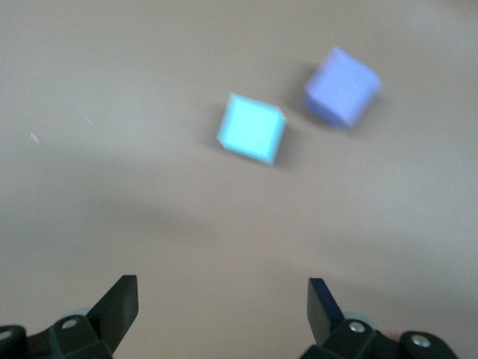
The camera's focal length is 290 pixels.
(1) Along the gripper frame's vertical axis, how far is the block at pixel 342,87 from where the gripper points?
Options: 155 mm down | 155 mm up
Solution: 155 mm up
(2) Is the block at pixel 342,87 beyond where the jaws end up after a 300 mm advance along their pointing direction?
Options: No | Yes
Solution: No
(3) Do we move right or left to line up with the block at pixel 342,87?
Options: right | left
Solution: right
